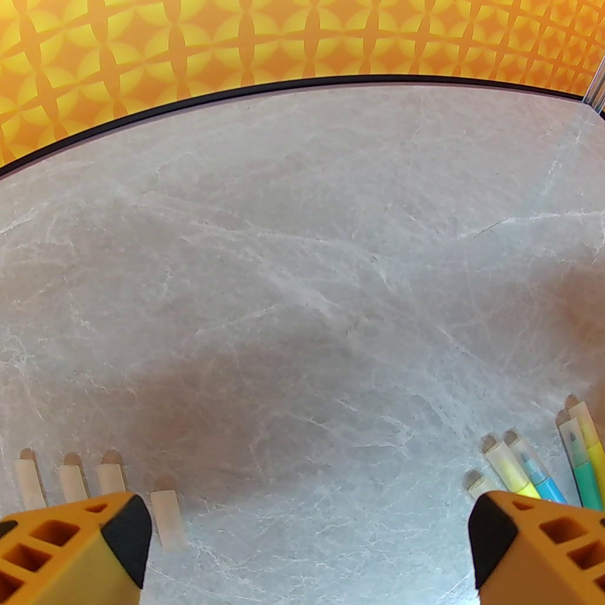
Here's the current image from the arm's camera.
[INFO] the translucent pen cap @ (x=571, y=431) depth along approach from the gripper tips (millimetres): 98
[INFO] L/R offset from the gripper to the translucent pen cap @ (x=571, y=431) (millimetres; positive means right): 210
